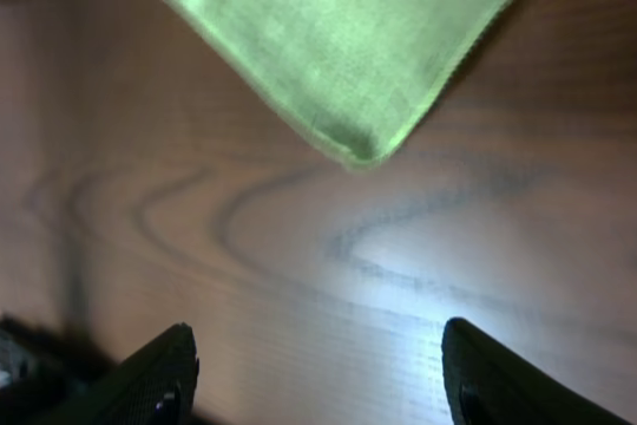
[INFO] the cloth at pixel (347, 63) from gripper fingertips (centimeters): 14.6
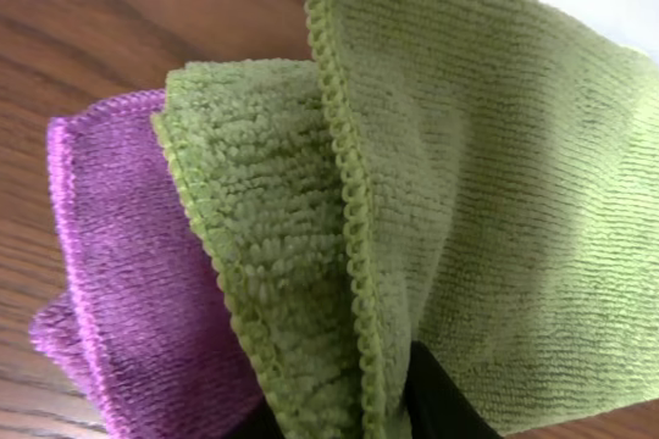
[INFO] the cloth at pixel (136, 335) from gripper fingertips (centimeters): 5.9
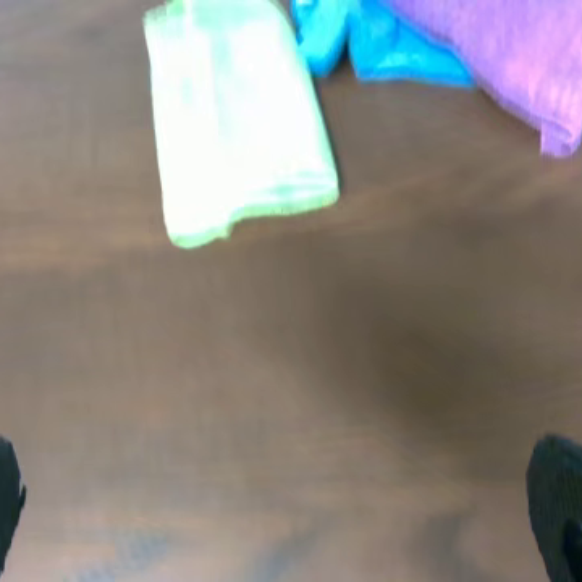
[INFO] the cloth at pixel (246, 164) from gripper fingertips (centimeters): 28.8
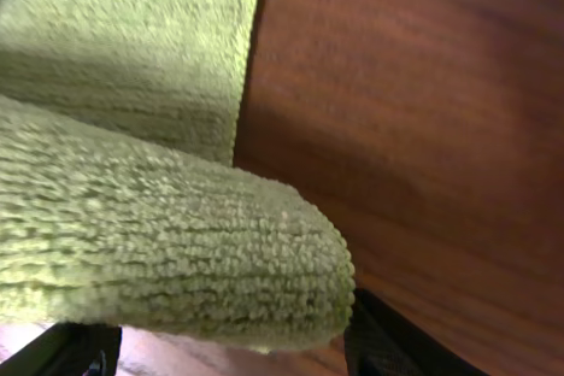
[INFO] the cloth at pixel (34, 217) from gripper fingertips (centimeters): 5.0
